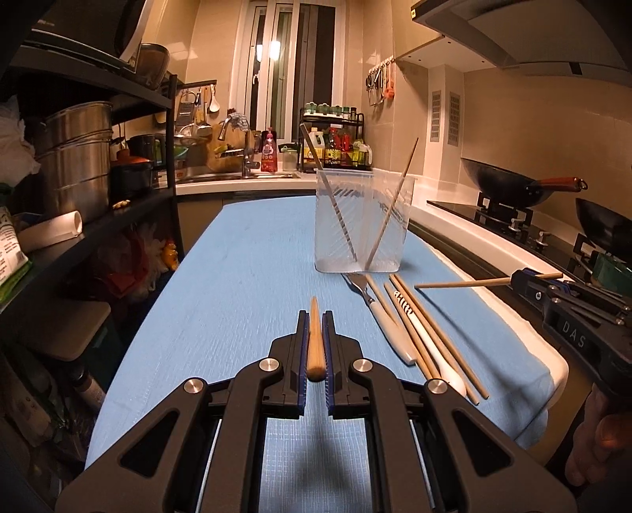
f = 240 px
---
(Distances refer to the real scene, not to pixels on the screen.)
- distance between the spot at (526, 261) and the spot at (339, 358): 42.8 cm
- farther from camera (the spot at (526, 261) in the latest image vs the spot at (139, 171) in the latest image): The spot at (139, 171) in the latest image
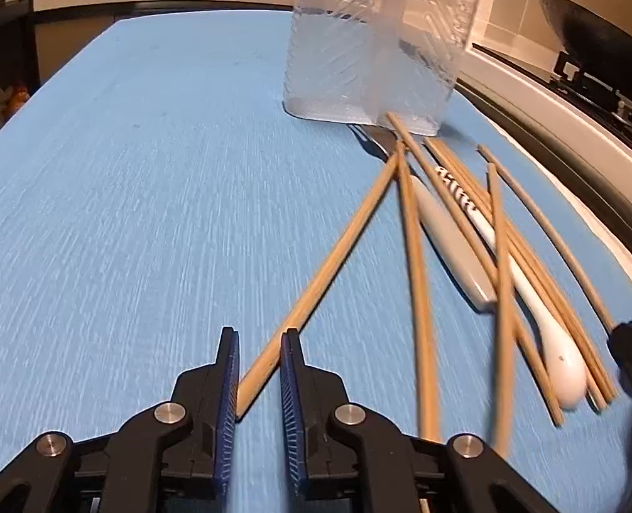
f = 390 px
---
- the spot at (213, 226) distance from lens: 17.7 cm
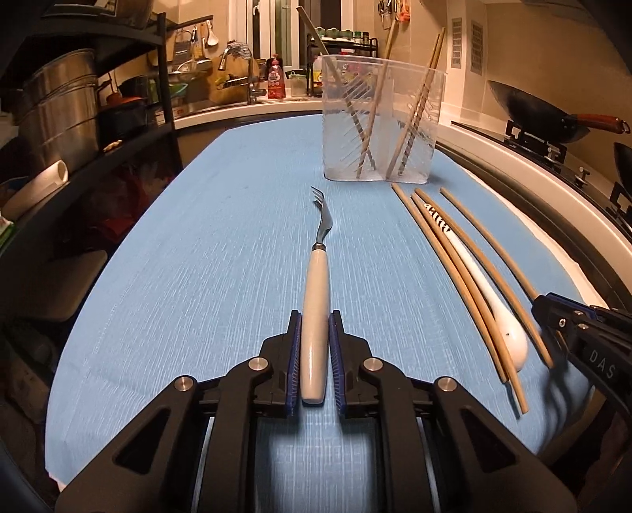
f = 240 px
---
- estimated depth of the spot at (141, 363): 10.4 cm
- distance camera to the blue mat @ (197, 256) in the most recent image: 17.8 cm
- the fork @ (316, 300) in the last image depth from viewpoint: 13.1 cm
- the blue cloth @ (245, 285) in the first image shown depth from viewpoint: 33.0 cm
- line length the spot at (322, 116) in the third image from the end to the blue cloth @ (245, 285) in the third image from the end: 130.5 cm
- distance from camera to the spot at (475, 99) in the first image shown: 84.3 cm
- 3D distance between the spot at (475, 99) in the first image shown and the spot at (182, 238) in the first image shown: 159.6 cm
